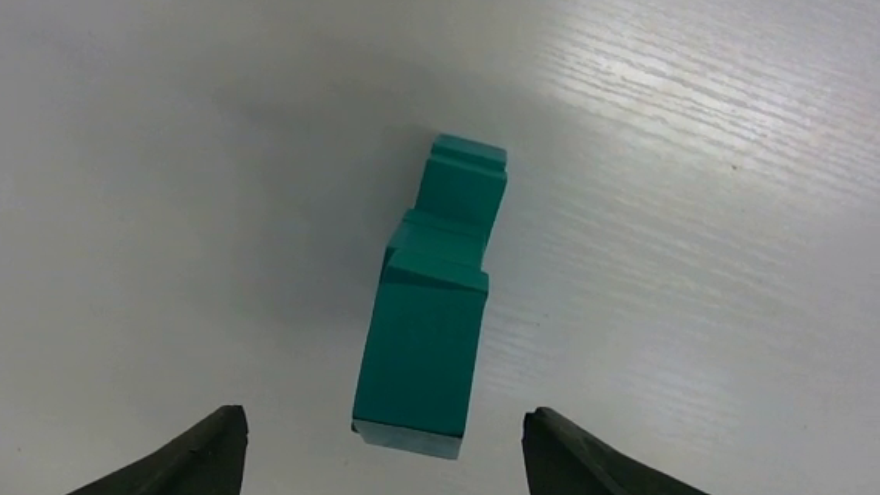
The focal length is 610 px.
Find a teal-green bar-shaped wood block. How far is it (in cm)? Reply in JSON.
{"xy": [424, 334], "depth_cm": 14.1}
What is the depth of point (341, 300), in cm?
24.7
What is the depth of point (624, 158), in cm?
20.7
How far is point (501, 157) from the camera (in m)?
0.199
